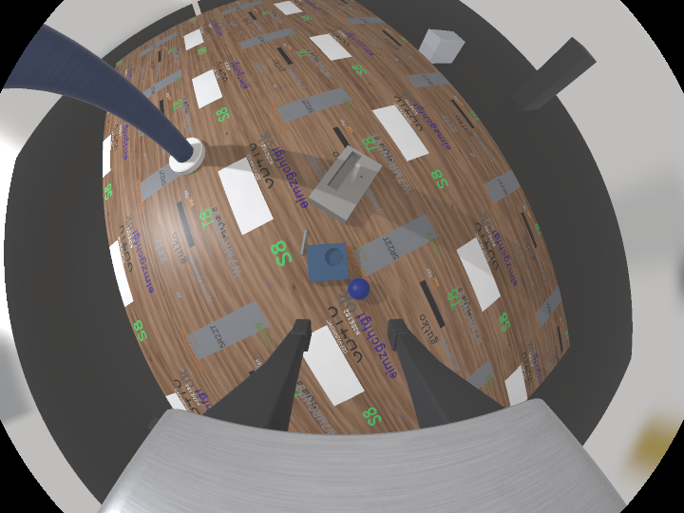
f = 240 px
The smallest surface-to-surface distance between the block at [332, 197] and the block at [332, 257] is 3.9 centimeters.
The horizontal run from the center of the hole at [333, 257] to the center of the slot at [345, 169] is 16.7 centimeters.
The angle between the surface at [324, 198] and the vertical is 90°.
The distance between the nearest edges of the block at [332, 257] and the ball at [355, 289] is 0.6 centimeters.
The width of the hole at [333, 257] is 3.2 centimeters.
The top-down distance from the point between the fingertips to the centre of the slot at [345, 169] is 24.2 centimeters.
